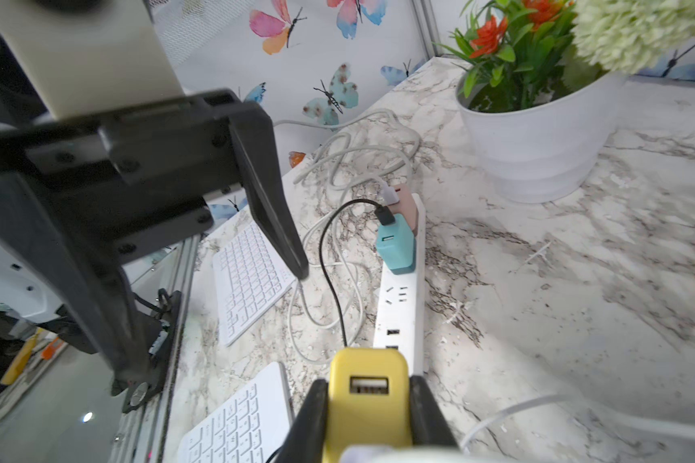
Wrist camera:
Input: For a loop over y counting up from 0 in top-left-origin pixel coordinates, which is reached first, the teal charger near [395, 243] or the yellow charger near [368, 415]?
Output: the teal charger
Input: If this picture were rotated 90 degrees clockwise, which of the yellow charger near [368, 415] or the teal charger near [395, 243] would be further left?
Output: the yellow charger
